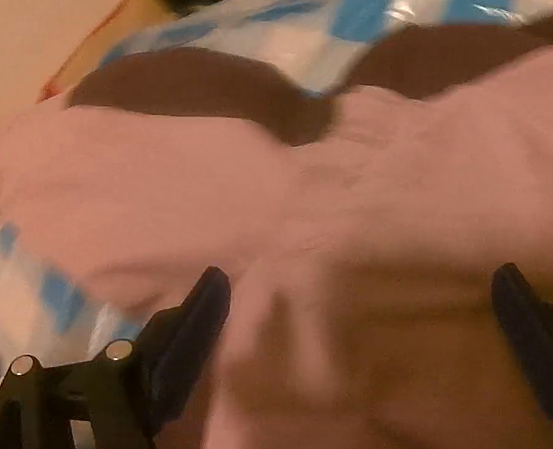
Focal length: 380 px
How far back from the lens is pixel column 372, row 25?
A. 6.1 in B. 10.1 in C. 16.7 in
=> B
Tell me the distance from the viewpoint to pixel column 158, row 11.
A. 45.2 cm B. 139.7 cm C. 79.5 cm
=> A
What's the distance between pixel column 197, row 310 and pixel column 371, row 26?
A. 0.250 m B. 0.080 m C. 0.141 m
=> A
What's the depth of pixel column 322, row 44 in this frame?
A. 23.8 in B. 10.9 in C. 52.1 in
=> B
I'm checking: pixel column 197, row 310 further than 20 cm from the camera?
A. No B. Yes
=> A
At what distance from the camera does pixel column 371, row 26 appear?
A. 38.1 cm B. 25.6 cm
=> B
